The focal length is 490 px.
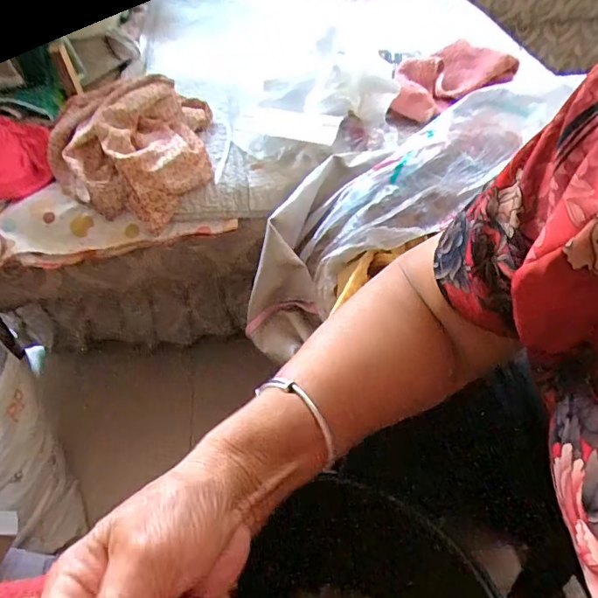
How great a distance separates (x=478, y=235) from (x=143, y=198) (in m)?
0.501

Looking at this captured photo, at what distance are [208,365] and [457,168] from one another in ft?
2.278

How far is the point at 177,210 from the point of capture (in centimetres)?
66.5

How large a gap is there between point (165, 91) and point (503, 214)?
59.3cm

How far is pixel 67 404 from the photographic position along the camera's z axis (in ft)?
3.302

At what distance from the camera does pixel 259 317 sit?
643mm

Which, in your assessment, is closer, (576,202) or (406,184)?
(576,202)

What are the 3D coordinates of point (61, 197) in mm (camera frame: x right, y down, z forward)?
(-333, -143, 688)

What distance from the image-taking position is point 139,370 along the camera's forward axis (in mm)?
1017

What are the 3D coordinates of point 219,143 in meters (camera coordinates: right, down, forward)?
(-0.117, -0.230, 0.727)

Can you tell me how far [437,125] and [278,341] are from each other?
12.49 inches

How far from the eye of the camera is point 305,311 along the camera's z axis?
24.77 inches

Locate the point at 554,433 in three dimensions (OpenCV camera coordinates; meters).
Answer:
(0.147, 0.077, 0.282)

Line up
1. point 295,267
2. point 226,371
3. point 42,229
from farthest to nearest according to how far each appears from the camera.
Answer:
point 226,371
point 42,229
point 295,267

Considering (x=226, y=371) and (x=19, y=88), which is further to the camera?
(x=226, y=371)

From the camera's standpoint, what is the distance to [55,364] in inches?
37.63

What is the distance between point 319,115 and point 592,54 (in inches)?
47.98

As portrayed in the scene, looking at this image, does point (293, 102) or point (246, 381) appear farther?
point (246, 381)

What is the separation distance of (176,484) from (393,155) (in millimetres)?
477

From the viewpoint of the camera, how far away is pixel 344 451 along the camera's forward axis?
30.4cm

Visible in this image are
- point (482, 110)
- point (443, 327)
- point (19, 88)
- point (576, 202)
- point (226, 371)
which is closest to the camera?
point (576, 202)

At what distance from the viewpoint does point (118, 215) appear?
2.206ft

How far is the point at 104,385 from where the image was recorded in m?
1.009
